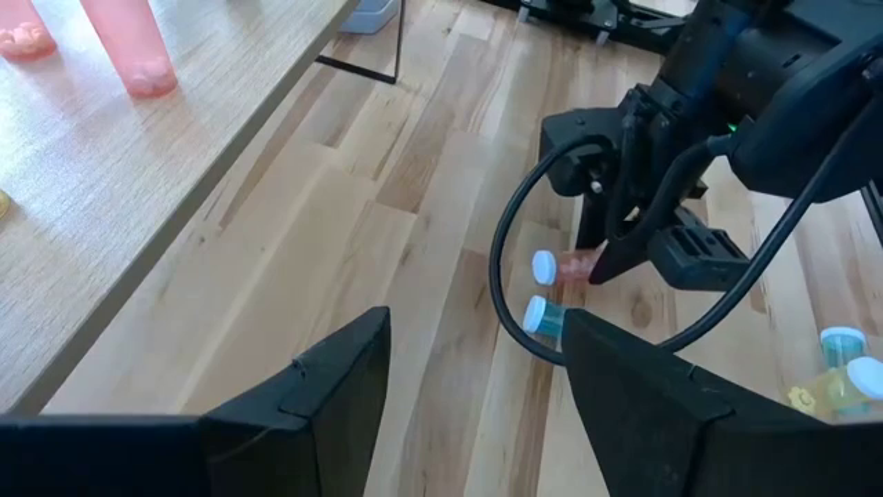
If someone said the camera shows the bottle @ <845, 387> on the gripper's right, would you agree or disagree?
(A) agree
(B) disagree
A
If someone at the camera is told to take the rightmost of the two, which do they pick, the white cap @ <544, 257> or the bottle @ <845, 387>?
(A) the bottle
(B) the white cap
A
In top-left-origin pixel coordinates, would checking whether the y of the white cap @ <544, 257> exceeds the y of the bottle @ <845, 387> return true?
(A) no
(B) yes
A
